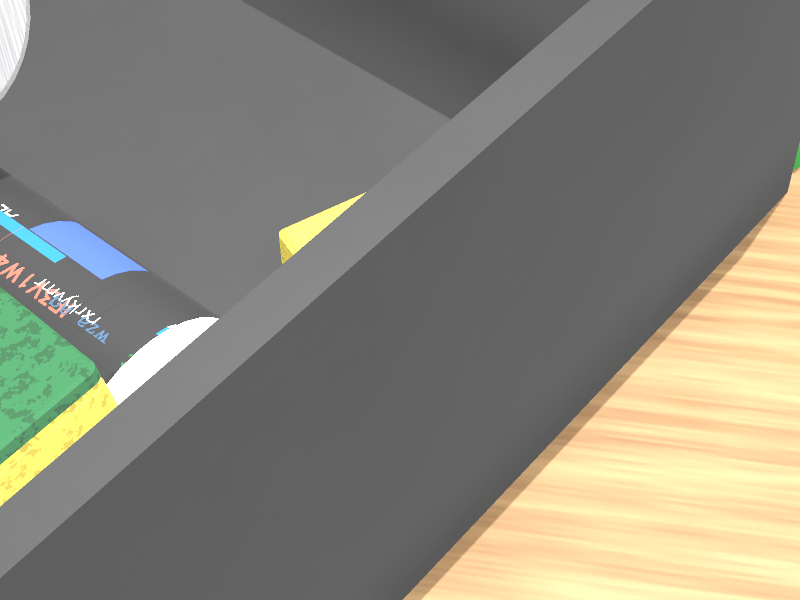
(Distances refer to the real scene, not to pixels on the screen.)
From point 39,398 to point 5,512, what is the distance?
9.2 centimetres

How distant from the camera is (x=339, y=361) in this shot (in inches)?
15.53

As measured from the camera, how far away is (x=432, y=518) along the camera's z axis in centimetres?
49.8

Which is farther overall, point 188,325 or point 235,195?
point 235,195

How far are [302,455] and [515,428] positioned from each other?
12.6 centimetres

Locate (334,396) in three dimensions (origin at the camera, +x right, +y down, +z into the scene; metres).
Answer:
(-0.016, 0.023, 0.402)

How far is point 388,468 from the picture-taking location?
17.76 inches

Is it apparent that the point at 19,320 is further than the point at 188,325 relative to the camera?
No

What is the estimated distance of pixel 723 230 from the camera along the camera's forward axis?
1.913ft

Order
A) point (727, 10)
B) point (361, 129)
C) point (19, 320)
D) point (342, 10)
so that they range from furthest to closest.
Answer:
point (342, 10) → point (361, 129) → point (727, 10) → point (19, 320)

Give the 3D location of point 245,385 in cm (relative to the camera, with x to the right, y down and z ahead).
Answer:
(-3.4, 1.9, 36.4)

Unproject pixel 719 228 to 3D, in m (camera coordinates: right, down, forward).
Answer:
(0.111, -0.025, 0.578)

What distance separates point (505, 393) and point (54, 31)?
291mm

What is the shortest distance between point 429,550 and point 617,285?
0.335 ft

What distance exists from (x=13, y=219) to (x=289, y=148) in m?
0.150

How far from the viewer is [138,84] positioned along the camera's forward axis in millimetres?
660

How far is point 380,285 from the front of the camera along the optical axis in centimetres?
39.1

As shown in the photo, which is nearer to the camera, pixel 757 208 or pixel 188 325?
pixel 188 325

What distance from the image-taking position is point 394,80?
2.165 ft

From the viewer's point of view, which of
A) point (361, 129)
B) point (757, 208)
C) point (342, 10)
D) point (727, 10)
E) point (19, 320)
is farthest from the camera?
point (342, 10)

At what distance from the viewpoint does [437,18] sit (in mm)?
678

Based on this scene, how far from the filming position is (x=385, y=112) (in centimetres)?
64.8

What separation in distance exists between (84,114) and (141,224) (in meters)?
0.065
